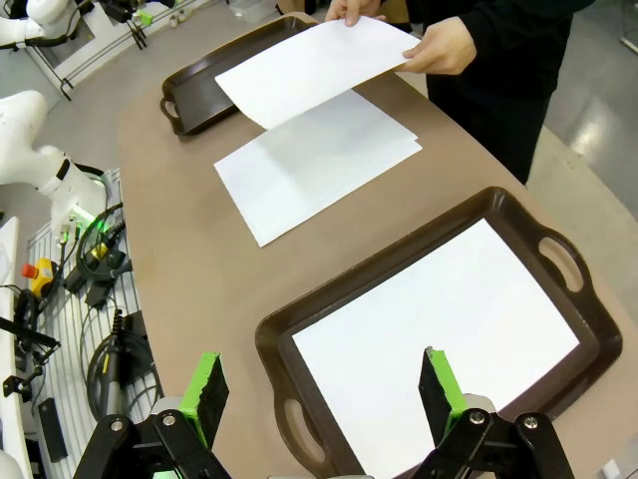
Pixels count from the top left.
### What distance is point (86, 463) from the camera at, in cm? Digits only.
6.6

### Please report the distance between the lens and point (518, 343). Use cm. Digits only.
36.9

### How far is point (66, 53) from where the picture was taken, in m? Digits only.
2.983

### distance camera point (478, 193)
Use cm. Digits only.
44.6

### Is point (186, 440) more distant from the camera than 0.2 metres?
Nope

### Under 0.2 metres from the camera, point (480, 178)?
Nope

